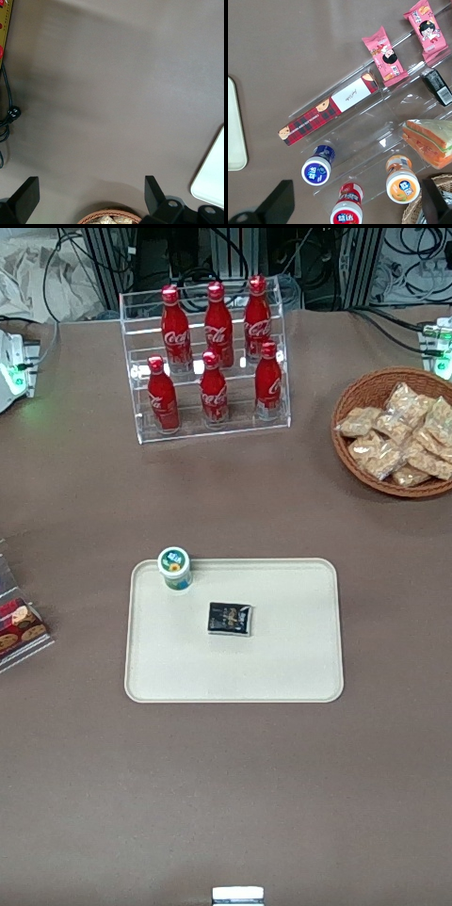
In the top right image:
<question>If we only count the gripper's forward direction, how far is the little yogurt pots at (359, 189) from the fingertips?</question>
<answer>0.281 metres.</answer>
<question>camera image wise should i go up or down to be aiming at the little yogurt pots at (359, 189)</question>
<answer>Down.</answer>
